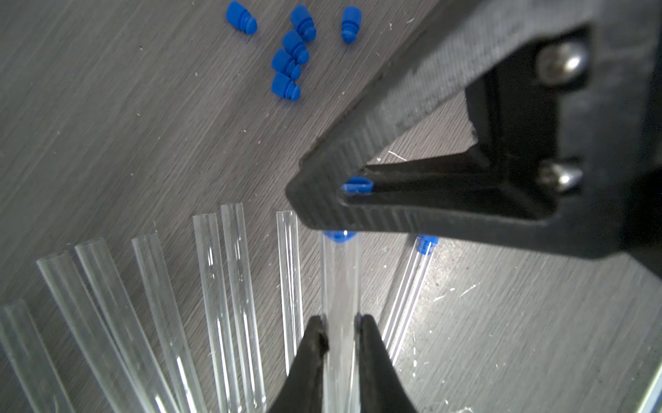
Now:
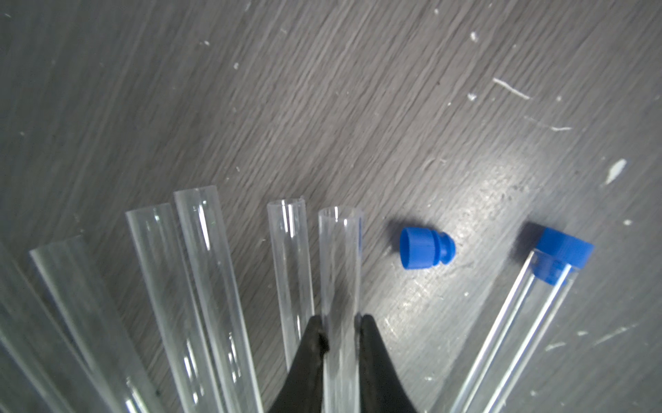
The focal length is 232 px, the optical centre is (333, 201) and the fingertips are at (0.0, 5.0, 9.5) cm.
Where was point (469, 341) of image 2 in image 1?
[389, 297]
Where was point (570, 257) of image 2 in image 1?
[429, 237]
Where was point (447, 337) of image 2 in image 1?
[376, 294]
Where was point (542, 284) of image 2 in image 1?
[420, 255]
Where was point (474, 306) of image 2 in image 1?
[389, 274]
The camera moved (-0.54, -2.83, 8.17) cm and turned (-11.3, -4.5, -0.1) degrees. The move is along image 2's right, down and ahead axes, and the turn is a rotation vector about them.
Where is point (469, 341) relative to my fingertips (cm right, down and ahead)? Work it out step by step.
Match in image 1: (389, 297)
Lens distortion: small
With the camera's turn undone = (389, 297) rotated by (11.3, 4.5, 0.1) degrees = (405, 248)
Disparity in y = 248 - 341 = -93 px
Pixels from centre = 248 - 201 = 47 px
Depth = (focal length * move down - pixels from centre * move ahead) / disparity = (232 * (-2.83) - 47 * 8.17) / (-93) = (-656.56 - 383.99) / (-93) = -1040.55 / (-93) = 11.2 cm
Right of the camera ≈ 6.6 cm
Down from the camera ≈ 6.4 cm
From the fingertips = (right, down, depth) - fingertips = (6.6, 6.4, 11.2) - (0.0, 5.0, 9.5) = (6.6, 1.4, 1.7) cm
Would the fingertips close on that exact spot? no
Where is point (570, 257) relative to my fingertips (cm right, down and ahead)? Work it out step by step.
Match in image 1: (429, 237)
Lens distortion: small
With the camera's turn undone = (429, 237) rotated by (11.3, 4.5, 0.1) degrees = (450, 192)
Disparity in x = 450 - 570 = -120 px
Pixels from centre = 450 - 333 = 117 px
Depth = (focal length * move right - pixels from centre * move ahead) / disparity = (232 * (-0.54) - 117 * 8.17) / (-120) = (-125.28 - 955.89) / (-120) = -1081.17 / (-120) = 9.0 cm
Right of the camera = (x - centre x) * depth / focal length = (570 - 333) * 9.0 / 232 = 9.2 cm
Down from the camera = (y - centre y) * depth / focal length = (257 - 201) * 9.0 / 232 = 2.2 cm
From the fingertips = (right, down, depth) - fingertips = (9.2, 2.2, 9.0) - (0.0, 5.0, 9.5) = (9.2, -2.8, -0.5) cm
Would the fingertips close on that exact spot? no
